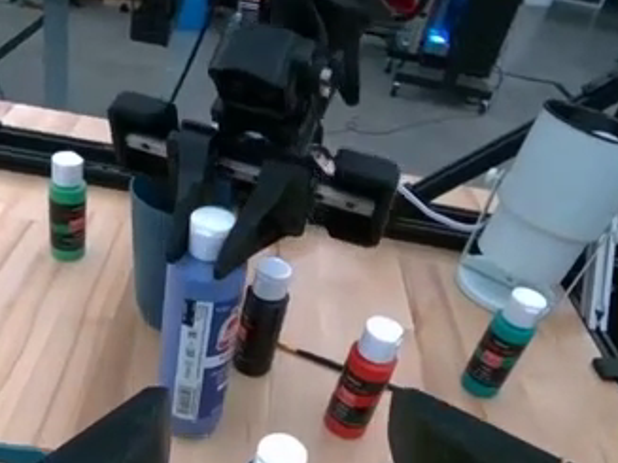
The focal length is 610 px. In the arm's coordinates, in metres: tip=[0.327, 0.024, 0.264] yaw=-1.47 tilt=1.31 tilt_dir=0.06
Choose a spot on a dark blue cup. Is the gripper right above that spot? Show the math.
Dark blue cup: at (152, 252)
Where the gripper would land: below the picture
Error right in the picture ~ -0.047 m
Error up in the picture ~ 0.332 m
Picture right, in the arm's axes = (cos(yaw), sin(yaw)) = (cos(-1.47), sin(-1.47)) = (0.101, -0.995)
Picture up, in the arm's axes = (-sin(yaw), cos(yaw)) = (0.995, 0.101)
Move = error right * picture right + error up * picture up = -0.047 * (0.101, -0.995) + 0.332 * (0.995, 0.101) = (0.326, 0.080) m
Goal = tip + move = (0.327, 0.024) + (0.326, 0.080) = (0.653, 0.104) m
Length of the move = sqrt(0.326**2 + 0.080**2) = 0.336 m
Lined up (within 0.02 m)? 0.336 >= 0.02, so no
